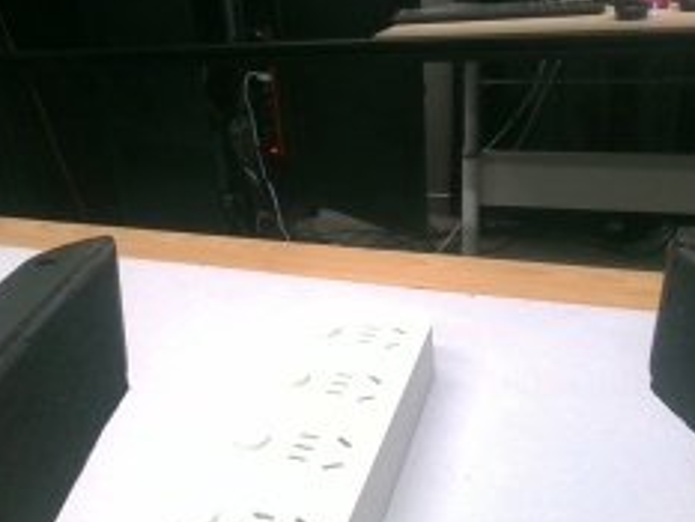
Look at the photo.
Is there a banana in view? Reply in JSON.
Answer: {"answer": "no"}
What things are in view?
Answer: Power strips, gripper jaws, tables, cables, a keyboard
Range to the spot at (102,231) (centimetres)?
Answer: 63
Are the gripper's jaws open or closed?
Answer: The gripper's jaws are open.
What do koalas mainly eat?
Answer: Eucalyptus leaves
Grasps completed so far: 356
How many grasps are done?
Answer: 356 grasps have been completed so far.
